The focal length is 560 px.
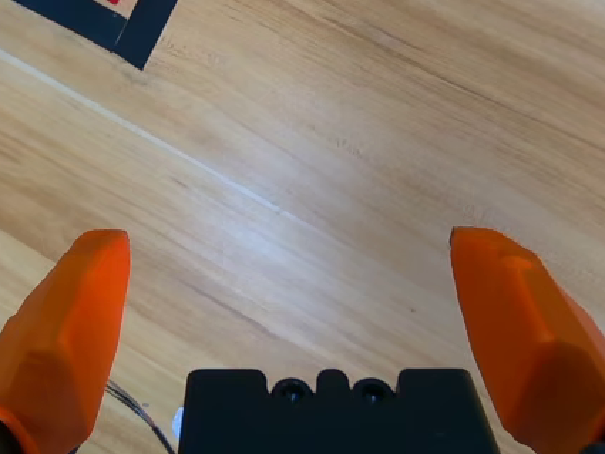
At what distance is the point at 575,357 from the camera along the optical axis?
101mm

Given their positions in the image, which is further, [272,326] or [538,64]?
[272,326]

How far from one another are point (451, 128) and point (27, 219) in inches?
9.34

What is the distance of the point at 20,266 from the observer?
313mm

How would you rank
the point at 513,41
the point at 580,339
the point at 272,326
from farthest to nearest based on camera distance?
the point at 272,326
the point at 513,41
the point at 580,339

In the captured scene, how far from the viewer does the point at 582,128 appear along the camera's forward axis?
0.901 ft

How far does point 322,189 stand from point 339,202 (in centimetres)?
1.1

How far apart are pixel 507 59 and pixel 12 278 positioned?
293 millimetres

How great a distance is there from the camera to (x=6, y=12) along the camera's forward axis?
0.296 meters

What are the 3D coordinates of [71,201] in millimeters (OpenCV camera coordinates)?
(-129, -14, 305)

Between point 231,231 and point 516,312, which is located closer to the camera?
point 516,312

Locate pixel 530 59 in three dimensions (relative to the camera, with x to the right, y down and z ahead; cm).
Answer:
(11.0, -8.1, 27.3)

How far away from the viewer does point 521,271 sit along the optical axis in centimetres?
11.7

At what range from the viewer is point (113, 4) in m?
0.290

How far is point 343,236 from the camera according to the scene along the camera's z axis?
0.960 feet

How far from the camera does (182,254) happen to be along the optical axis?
11.92 inches

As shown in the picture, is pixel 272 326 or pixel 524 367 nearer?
pixel 524 367

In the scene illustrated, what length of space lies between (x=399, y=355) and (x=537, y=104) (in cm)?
14.3

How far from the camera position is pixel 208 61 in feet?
0.947

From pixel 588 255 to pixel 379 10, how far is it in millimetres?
159

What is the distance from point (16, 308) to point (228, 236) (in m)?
0.135

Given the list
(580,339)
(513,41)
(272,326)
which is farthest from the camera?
(272,326)

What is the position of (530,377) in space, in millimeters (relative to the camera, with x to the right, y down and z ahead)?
(43, 28, 108)
